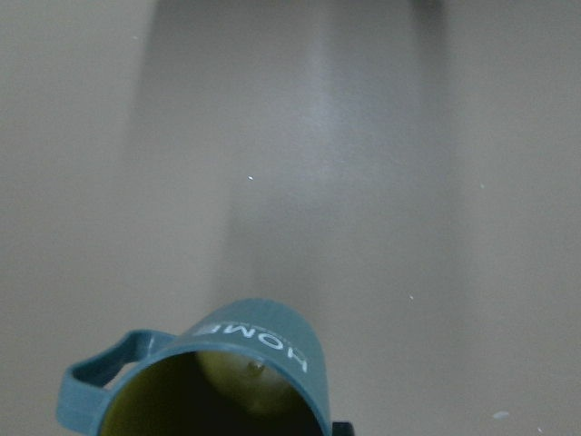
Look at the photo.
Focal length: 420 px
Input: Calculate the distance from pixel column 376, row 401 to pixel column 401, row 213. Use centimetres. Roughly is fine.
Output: about 17 centimetres
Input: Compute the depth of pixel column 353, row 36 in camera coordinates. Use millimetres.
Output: about 458 millimetres
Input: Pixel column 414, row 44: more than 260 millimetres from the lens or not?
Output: yes
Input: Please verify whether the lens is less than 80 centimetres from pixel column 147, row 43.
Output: yes
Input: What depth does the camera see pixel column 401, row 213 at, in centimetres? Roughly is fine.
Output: about 40 centimetres
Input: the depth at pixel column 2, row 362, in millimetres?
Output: about 402 millimetres
